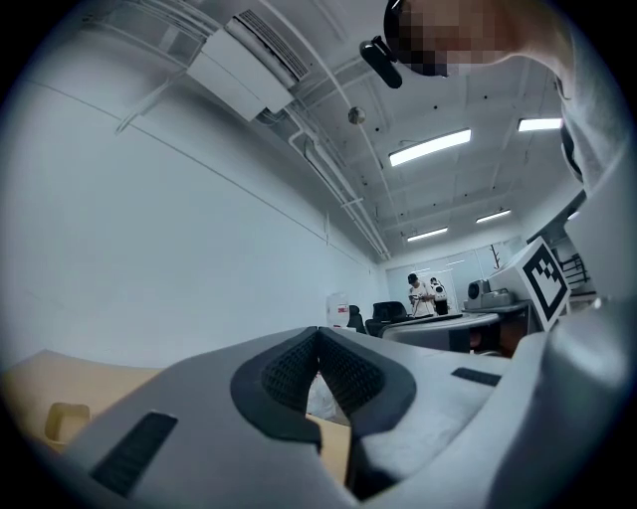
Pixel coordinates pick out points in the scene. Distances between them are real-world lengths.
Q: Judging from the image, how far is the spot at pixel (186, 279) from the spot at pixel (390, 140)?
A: Approx. 3.35 m
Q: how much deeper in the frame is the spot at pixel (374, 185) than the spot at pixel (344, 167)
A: Approx. 1.05 m
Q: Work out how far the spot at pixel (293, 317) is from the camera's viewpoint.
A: Approx. 1.42 m
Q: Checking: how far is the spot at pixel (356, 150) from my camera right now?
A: Approx. 2.42 m
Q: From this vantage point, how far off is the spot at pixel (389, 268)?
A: Approx. 5.16 m
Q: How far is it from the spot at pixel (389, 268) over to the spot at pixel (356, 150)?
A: Approx. 4.15 m
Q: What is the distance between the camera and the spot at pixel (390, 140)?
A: Approx. 2.15 m
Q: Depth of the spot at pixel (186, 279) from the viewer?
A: Approx. 0.74 m
